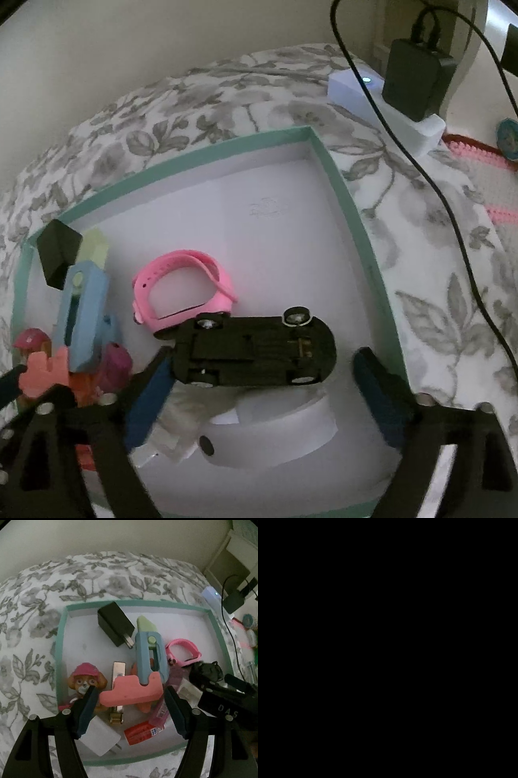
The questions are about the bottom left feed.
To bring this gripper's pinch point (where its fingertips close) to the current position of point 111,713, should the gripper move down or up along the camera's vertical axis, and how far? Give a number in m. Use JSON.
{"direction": "down", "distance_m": 0.034}

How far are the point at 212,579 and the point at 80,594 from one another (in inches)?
20.83

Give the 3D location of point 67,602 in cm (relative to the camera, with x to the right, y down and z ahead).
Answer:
(-11.9, -9.2, 20.3)

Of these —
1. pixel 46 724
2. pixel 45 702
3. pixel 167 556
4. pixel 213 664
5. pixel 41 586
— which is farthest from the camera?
pixel 167 556

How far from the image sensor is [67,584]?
8.63 inches

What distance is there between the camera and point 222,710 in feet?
0.27

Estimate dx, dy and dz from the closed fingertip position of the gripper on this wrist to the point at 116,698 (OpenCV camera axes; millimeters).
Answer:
(-14, 7, -16)

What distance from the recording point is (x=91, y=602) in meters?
0.18

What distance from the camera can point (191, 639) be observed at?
0.687ft

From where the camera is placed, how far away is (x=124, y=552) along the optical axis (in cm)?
31.0

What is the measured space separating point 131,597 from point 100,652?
0.421 ft

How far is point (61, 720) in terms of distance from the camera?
60 mm

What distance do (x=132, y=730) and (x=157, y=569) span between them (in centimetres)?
37.2

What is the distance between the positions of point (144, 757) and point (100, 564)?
411mm

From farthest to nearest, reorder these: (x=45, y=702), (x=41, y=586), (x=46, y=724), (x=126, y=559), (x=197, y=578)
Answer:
(x=197, y=578)
(x=126, y=559)
(x=41, y=586)
(x=45, y=702)
(x=46, y=724)

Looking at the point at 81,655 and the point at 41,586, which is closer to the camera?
the point at 81,655

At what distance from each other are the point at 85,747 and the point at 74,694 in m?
0.08

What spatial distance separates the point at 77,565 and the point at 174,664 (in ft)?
1.13

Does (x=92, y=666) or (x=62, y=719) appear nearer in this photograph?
(x=62, y=719)

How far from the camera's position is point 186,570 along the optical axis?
0.33m

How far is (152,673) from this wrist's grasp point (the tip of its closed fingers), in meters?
0.03

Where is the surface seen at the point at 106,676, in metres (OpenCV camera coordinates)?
(-0.031, 0.038, 0.164)

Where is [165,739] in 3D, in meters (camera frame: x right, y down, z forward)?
(0.055, 0.134, 0.140)

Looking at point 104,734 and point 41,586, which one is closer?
point 104,734

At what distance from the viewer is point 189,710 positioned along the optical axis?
0.07 meters

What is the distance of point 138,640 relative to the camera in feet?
0.51

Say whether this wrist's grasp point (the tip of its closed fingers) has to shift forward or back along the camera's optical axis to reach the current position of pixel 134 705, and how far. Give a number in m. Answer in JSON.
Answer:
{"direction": "forward", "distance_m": 0.026}
